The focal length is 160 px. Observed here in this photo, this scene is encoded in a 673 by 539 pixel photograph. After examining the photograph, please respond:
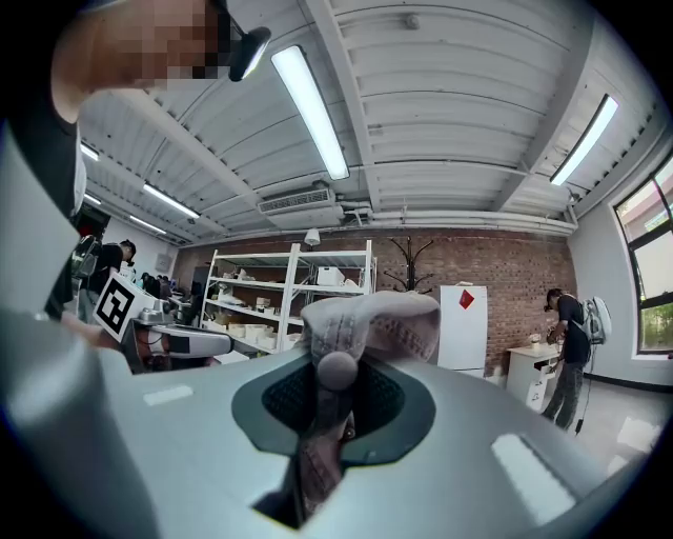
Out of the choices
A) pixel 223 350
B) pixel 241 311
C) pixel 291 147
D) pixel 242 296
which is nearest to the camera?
pixel 223 350

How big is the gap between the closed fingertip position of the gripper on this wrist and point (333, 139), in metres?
1.460

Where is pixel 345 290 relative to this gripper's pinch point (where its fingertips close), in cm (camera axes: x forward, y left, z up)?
(160.7, -8.9, -19.3)

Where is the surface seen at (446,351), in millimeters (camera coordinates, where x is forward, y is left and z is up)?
(1245, -1038, -801)

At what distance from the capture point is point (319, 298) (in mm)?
2379

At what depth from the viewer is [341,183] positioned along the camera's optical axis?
6.817 ft

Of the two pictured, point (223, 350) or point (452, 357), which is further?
point (452, 357)

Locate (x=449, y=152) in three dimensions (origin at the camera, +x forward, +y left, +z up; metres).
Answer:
(1.269, -1.194, 1.234)

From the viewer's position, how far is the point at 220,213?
3061mm

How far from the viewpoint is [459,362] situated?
116.9cm

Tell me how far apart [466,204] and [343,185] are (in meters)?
1.911

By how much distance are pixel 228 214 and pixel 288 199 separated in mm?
2015

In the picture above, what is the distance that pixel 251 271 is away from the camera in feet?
9.786

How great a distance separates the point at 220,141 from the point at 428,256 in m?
3.132

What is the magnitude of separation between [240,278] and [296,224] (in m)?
1.336

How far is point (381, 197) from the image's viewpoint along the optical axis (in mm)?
2240

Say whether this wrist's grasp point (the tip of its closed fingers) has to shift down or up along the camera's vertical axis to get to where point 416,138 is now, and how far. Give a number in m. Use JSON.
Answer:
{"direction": "up", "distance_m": 1.346}

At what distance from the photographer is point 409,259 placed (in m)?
1.003

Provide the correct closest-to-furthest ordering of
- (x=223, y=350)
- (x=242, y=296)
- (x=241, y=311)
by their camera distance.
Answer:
1. (x=223, y=350)
2. (x=241, y=311)
3. (x=242, y=296)

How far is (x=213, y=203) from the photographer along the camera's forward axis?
2.634m

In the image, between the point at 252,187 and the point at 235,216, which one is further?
the point at 235,216

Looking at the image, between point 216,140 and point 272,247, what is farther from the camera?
point 272,247

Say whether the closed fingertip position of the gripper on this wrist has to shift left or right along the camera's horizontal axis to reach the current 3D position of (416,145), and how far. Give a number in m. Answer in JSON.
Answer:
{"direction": "right", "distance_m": 0.830}

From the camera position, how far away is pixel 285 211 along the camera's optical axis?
2.405 meters

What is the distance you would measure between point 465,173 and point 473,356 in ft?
6.698

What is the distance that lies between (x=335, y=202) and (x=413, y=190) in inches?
44.28

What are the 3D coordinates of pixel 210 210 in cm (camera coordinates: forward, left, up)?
(292.7, 288.0, 130.3)
